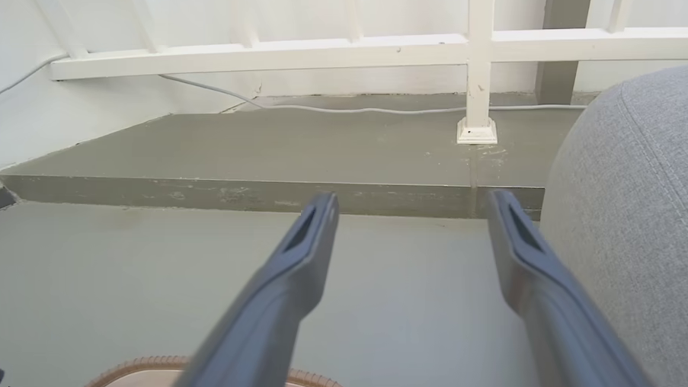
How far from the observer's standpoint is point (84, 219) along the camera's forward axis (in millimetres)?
825

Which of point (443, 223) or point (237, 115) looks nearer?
point (443, 223)

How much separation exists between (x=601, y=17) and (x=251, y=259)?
2.543 feet

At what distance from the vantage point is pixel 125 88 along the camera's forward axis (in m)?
0.893

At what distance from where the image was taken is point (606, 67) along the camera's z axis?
679 millimetres

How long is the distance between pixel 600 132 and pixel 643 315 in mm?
150

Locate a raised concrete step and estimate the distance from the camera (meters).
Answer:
[254,158], 0.741 meters

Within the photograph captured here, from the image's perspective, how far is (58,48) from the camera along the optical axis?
791 mm

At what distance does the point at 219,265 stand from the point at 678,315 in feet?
2.021

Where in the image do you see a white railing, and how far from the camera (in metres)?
(478, 43), 0.542 metres

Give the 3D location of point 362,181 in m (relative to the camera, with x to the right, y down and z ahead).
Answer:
(0.032, -0.019, 0.625)

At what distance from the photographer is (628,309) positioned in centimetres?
18.6

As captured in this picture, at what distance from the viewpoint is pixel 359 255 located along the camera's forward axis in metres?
0.605

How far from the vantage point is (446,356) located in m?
0.456

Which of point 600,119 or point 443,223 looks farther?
point 443,223

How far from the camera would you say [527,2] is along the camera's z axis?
69.1cm

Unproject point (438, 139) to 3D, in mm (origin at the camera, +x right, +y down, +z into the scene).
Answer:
(176, -99, 673)

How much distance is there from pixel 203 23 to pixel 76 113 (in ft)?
1.114
